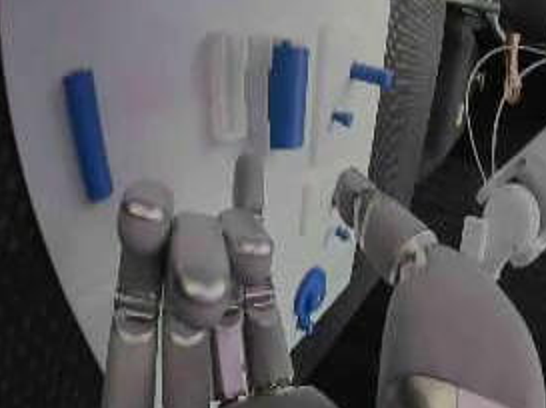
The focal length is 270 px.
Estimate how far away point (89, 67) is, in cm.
9.7
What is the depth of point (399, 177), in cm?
56.1
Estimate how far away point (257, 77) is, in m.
0.179
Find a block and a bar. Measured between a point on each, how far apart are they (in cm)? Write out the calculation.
Block: pixel (289, 91), depth ≈ 17.1 cm
Bar: pixel (83, 131), depth ≈ 9.2 cm
Gap in the image plane ≈ 9.9 cm
Depth gap = 17.1 − 9.2 = 7.9 cm
Distance = √(gap in the image plane² + depth gap²) = √(9.9² + 7.9²) = 12.7 cm
